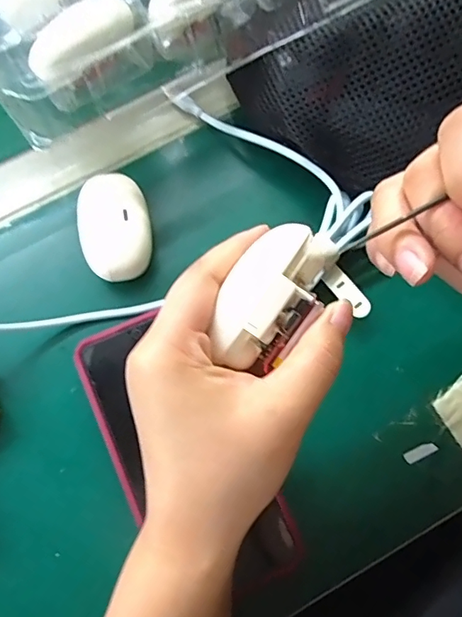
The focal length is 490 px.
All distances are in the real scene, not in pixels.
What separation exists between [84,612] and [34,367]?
14.8 cm

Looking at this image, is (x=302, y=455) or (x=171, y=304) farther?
(x=302, y=455)

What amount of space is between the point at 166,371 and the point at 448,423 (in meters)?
0.20

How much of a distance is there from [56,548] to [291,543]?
13.5 cm

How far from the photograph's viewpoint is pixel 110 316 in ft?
1.01

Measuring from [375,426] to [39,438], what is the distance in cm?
20.5

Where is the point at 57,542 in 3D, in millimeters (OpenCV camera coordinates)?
(-101, 136, 272)

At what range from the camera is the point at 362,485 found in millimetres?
285

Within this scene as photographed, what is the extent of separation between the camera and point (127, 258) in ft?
1.00

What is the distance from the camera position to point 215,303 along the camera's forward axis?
0.20 metres

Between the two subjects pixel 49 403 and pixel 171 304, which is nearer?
pixel 171 304

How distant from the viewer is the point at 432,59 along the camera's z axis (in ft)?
0.93

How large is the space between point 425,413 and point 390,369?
0.03 m

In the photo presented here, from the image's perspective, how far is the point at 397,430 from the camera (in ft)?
0.97

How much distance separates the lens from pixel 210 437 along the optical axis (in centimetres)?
18.0

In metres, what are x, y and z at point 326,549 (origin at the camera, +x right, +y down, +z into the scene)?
(0.054, 0.137, 0.269)

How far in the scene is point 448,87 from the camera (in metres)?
0.29

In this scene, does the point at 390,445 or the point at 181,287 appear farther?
the point at 390,445

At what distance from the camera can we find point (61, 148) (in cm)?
34.8

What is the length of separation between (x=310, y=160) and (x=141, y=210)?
111mm

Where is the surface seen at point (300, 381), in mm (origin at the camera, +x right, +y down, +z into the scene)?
(26, 29, 187)
